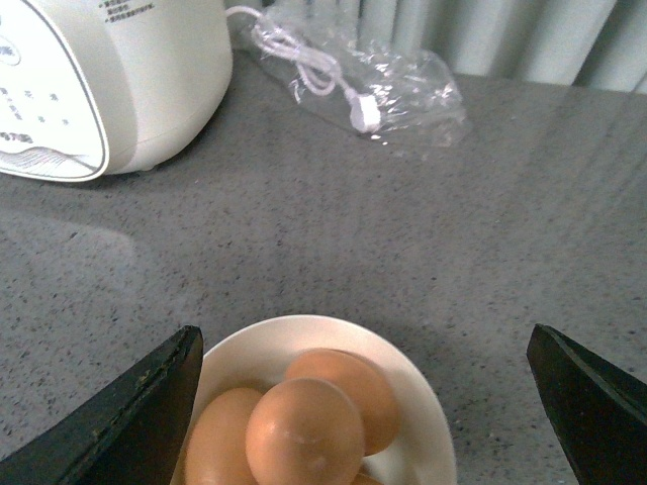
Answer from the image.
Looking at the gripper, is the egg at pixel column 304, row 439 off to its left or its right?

Looks like left.

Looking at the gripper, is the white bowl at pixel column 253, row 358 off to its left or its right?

Looks like left.

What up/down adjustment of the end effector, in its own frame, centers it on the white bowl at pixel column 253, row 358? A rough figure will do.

It's 7 centimeters down in the gripper's frame.

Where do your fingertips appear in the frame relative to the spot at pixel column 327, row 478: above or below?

The fingertips appear above the spot at pixel column 327, row 478 in the frame.

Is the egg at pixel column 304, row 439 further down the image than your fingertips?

Yes.

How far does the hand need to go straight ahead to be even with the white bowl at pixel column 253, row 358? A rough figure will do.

About 6 centimeters along the axis.

